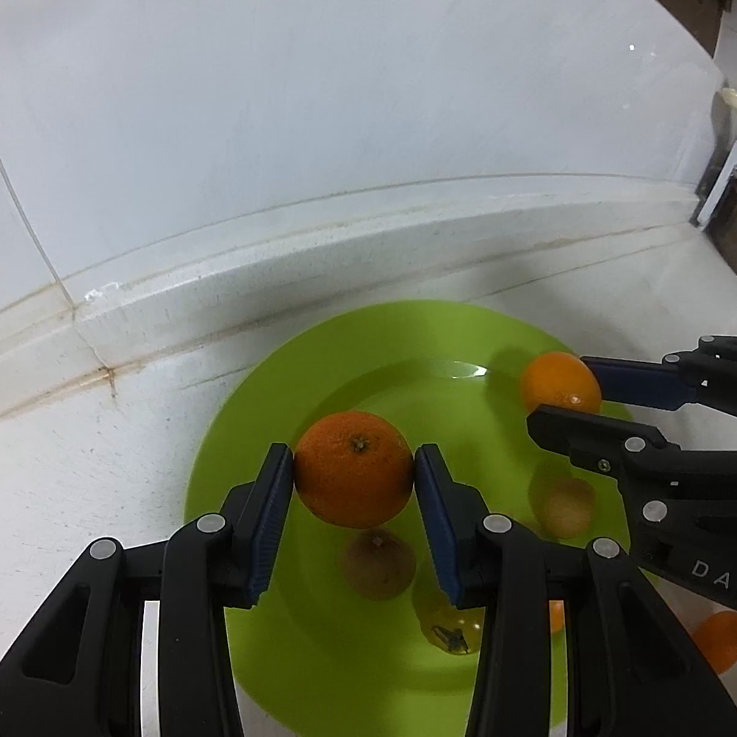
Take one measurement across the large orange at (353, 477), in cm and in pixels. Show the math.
Real size ≈ 3.7 cm
Edge pixels: (353, 410), (353, 528)
Size in pixels = 528 - 410 = 118 px
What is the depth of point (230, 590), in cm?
6.2
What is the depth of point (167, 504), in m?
0.144
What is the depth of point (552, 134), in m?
0.191
